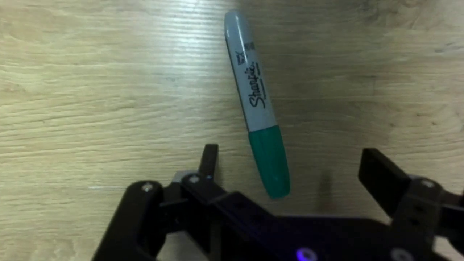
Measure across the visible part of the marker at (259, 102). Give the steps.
Real size ~ 2.1 cm
Edges: (241, 107), (270, 100)
Apparent size = sqrt((270 - 241)**2 + (107 - 100)**2) = 30 px
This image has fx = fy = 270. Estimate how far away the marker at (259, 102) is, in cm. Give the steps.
Depth = focal length * real size / apparent size = 270 * 2.1 / 30 = 18.9 cm
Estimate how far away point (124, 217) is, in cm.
9.1
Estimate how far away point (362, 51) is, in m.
0.206
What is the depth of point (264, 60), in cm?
20.0
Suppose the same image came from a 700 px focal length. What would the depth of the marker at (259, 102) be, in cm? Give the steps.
Depth = focal length * real size / apparent size = 700 * 2.1 / 30 = 49.0 cm
